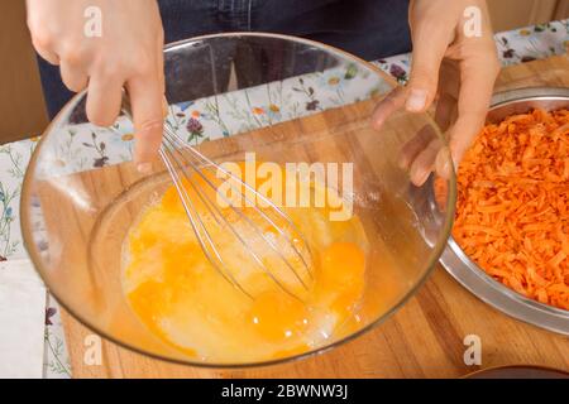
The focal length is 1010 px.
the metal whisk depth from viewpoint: 65.7 centimeters
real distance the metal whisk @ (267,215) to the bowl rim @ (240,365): 13.7 centimeters
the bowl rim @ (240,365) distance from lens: 54.6 centimeters
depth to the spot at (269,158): 71.0 centimeters
